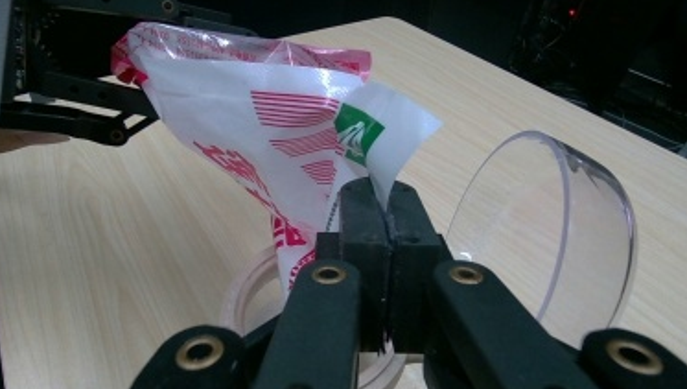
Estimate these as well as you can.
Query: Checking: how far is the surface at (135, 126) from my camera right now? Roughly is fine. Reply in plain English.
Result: The distance between the lens and the surface at (135, 126) is 0.19m.
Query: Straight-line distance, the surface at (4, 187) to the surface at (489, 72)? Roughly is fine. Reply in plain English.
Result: The Euclidean distance from the surface at (4, 187) to the surface at (489, 72) measures 0.55m.
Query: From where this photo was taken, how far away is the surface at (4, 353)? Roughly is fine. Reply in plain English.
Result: Relative to the camera, the surface at (4, 353) sits at a depth of 0.23m.
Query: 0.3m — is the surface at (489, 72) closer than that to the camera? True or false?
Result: False
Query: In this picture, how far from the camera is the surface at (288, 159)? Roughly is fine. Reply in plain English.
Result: Relative to the camera, the surface at (288, 159) sits at a depth of 0.13m.
